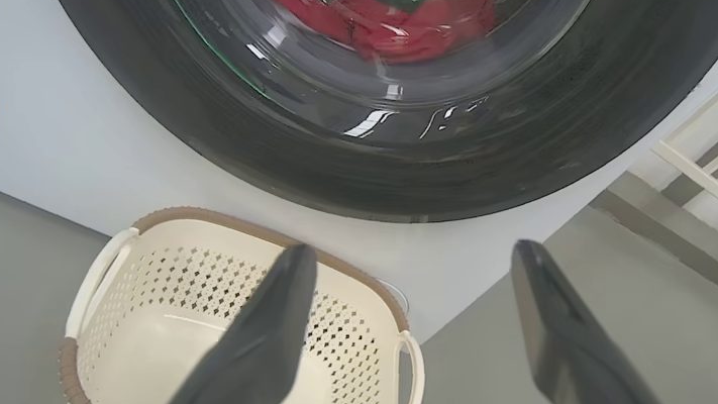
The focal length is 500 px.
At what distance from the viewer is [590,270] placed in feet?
3.383

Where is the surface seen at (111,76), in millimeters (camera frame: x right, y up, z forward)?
(-202, 103, 419)

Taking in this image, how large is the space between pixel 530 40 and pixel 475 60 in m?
0.049

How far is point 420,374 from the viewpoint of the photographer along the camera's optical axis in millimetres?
455

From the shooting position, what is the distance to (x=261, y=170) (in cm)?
41.1

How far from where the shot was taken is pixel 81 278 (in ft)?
1.743

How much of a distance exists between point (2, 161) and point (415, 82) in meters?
0.403

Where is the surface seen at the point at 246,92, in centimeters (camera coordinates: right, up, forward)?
(-8.3, 8.2, 37.8)

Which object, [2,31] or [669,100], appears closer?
[669,100]

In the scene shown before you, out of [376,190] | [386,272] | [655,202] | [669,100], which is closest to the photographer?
[669,100]

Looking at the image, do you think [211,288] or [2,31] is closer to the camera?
[2,31]

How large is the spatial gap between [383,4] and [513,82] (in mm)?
143

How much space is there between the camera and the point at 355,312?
545 mm

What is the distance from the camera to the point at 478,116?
37.2cm

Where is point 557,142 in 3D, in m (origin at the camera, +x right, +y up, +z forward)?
(0.149, 0.044, 0.355)

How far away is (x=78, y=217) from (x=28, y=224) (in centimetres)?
5.0

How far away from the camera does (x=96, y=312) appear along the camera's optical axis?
40.0 centimetres

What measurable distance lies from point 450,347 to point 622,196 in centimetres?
75.7

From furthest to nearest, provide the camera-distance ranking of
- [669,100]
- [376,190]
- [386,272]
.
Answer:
[386,272] > [376,190] > [669,100]

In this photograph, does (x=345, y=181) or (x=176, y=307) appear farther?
(x=176, y=307)

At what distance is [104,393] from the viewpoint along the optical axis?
18.45 inches

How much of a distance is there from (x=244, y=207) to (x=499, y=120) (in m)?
0.264

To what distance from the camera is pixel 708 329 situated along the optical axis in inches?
43.13
